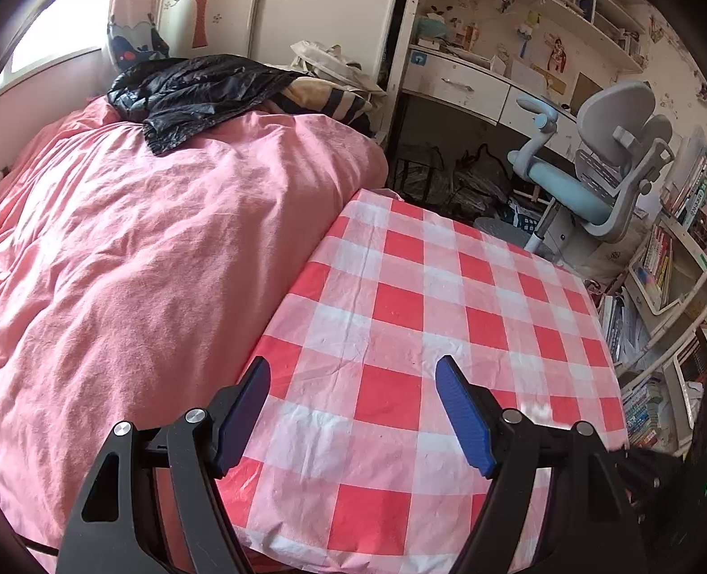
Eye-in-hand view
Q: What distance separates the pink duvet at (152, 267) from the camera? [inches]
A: about 7.7 in
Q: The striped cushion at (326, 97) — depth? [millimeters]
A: about 547 mm
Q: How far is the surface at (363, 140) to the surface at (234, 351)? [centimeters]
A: about 51.0 cm
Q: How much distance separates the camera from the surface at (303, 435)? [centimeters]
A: about 18.2 cm
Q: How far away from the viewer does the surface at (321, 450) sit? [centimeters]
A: about 17.7 cm
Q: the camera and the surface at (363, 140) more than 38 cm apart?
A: yes
